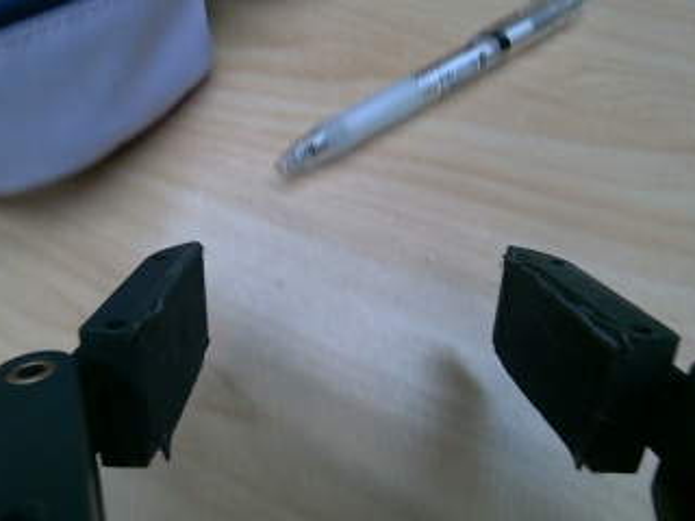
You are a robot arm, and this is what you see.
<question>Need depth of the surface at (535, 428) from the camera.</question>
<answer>4.4 inches</answer>
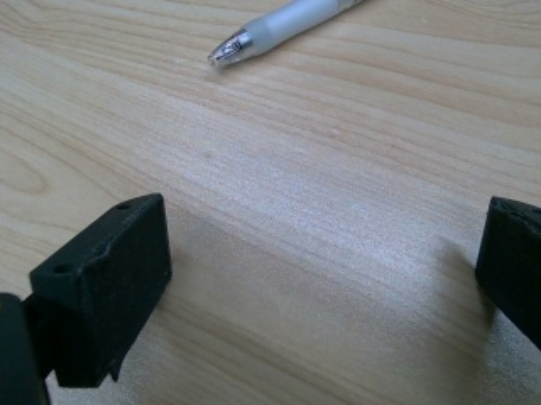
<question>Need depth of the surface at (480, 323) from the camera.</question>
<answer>3.6 inches</answer>
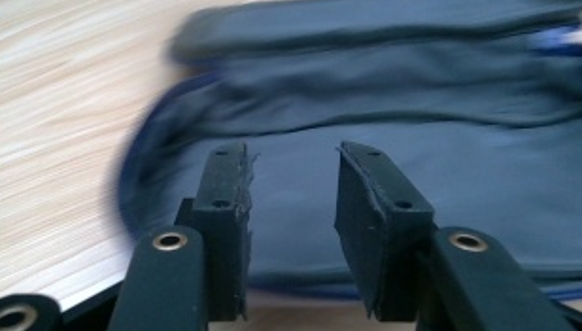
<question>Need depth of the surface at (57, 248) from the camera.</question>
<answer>7.1 inches</answer>
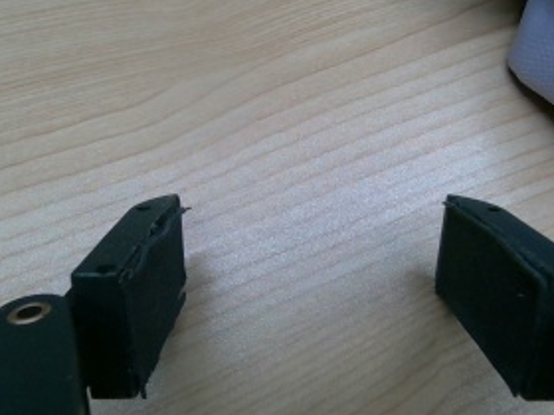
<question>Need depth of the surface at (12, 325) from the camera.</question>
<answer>2.4 inches</answer>
